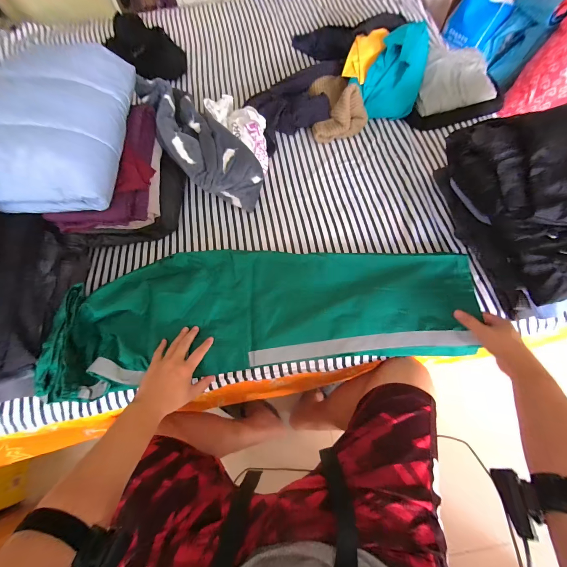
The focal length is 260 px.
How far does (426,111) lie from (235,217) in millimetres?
623

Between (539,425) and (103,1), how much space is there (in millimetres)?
2384

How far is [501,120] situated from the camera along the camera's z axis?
47.5 cm

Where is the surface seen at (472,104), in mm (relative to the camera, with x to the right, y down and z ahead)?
(540, -514, 732)

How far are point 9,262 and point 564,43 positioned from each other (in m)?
1.93

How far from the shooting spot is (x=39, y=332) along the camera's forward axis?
50.9 cm

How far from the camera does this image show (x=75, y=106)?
49.0 cm

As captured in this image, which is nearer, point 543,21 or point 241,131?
point 241,131

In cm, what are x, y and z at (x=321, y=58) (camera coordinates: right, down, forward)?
(13.3, -78.4, 89.0)

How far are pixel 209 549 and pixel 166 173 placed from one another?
30.32 inches

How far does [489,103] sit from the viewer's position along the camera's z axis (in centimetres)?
73.6

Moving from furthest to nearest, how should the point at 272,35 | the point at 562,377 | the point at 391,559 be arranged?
the point at 562,377
the point at 272,35
the point at 391,559

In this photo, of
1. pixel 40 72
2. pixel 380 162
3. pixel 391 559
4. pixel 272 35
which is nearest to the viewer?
pixel 391 559

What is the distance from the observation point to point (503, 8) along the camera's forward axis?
4.002ft

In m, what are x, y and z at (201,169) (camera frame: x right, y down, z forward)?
(-0.196, -0.274, 0.613)

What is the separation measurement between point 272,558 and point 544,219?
62.4 centimetres

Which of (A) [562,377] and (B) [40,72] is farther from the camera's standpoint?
(A) [562,377]

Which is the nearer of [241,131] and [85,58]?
[85,58]

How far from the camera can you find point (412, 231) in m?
0.63

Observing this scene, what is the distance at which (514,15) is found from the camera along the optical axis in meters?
1.21

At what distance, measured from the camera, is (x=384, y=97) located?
0.73 metres

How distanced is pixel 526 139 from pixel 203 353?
699mm

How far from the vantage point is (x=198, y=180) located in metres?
0.61
